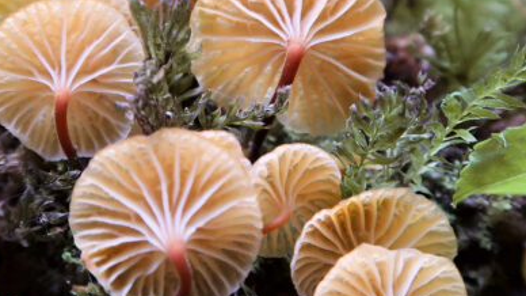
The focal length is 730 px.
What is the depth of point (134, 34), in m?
0.06
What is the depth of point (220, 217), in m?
0.05
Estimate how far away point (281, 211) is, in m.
0.06
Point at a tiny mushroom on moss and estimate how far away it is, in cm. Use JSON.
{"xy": [167, 220], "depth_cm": 5.1}
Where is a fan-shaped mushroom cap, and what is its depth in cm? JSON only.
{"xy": [290, 34], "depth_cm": 6.0}
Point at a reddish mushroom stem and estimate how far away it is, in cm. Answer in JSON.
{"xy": [284, 83], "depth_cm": 6.0}
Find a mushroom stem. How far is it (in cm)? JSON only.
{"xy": [183, 277], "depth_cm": 5.2}
